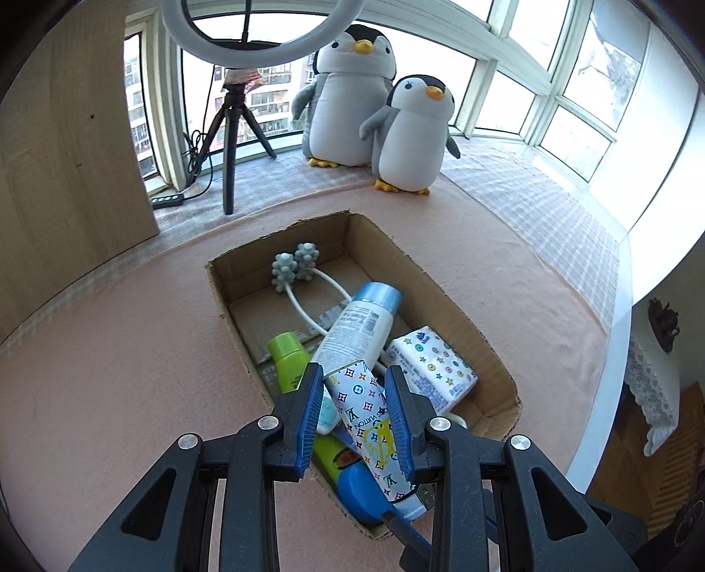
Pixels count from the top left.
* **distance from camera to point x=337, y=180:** 44.1 cm.
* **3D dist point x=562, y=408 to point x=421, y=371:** 22.5 cm.
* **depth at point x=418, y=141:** 35.8 cm.
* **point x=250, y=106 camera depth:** 39.5 cm.
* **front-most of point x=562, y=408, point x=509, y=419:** Point x=509, y=419.
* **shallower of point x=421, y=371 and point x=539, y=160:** Point x=421, y=371.
